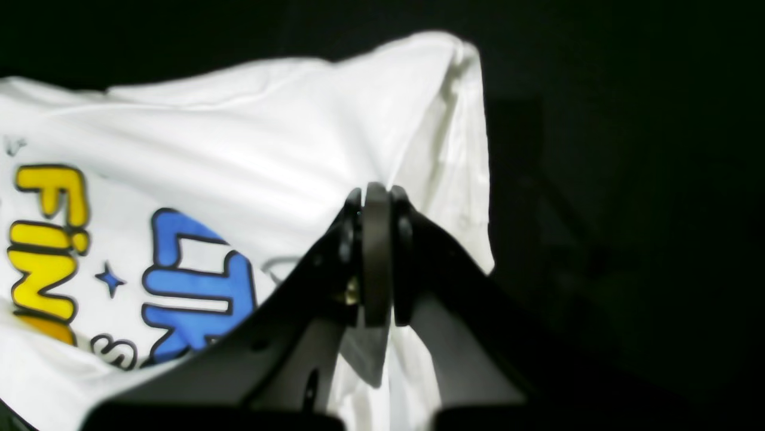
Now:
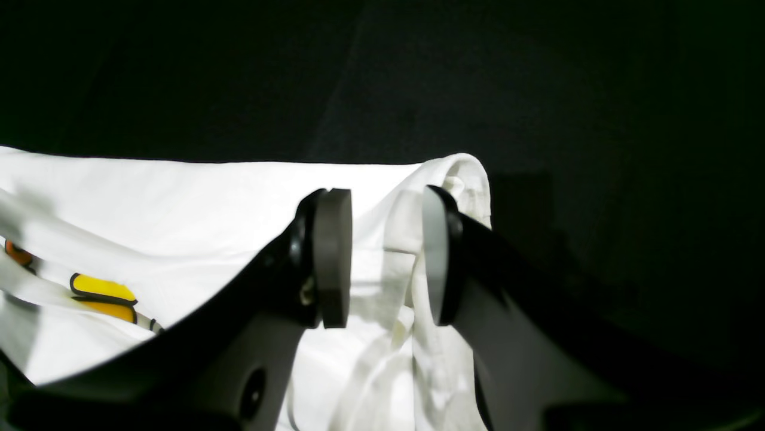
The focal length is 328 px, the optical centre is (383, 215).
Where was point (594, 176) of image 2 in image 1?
[598, 158]
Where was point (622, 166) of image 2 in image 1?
[632, 146]
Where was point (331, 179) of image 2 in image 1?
[283, 170]
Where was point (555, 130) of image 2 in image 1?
[554, 101]
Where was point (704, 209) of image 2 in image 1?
[721, 195]
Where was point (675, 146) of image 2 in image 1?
[695, 119]
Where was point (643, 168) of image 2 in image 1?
[657, 147]
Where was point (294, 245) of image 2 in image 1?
on the gripper
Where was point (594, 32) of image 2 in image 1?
out of view
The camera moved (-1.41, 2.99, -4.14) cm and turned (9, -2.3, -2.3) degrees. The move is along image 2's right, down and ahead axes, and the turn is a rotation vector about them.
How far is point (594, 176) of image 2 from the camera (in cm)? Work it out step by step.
Match in image 1: (598, 158)
Lens distortion: small
With the camera's turn undone = (598, 158) rotated by (-9, 2.3, 2.3) degrees = (616, 218)
Disparity in y = 218 − 176 = 42 px
Pixels from centre = 218 − 215 = 3 px
Depth = (focal length × move down − pixels from centre × move ahead) ÷ disparity = (328 × 2.99 − 3 × (-4.14)) ÷ 42 = (980.72 − (-12.42)) ÷ 42 = 993.14 ÷ 42 = 23.6 cm
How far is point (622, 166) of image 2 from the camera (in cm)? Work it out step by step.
Match in image 1: (632, 146)
Lens distortion: small
With the camera's turn undone = (632, 146) rotated by (-9, 2.3, 2.3) degrees = (650, 208)
Disparity in y = 208 − 166 = 42 px
Pixels from centre = 208 − 215 = -7 px
Depth = (focal length × move down − pixels from centre × move ahead) ÷ disparity = (328 × 2.99 − (-7) × (-4.14)) ÷ 42 = (980.72 − 28.98) ÷ 42 = 951.74 ÷ 42 = 22.7 cm
